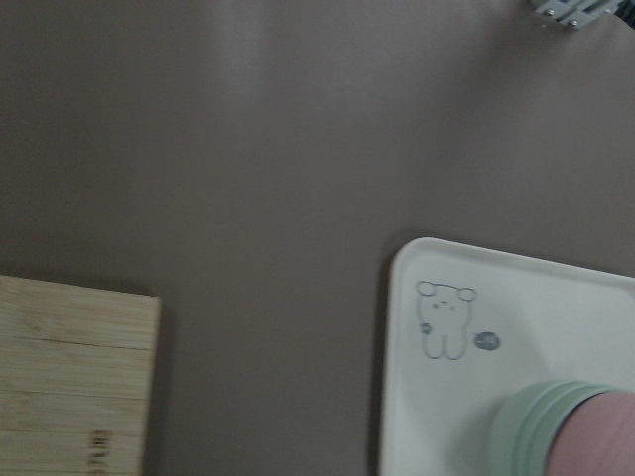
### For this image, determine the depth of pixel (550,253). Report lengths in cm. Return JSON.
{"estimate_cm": 44}

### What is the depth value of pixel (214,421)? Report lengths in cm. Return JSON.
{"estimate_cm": 32}

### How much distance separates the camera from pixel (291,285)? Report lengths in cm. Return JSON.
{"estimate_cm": 35}

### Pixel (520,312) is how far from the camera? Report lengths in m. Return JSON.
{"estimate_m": 0.42}

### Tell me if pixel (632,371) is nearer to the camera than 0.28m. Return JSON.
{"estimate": false}

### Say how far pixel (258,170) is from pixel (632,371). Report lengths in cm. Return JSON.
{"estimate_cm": 42}

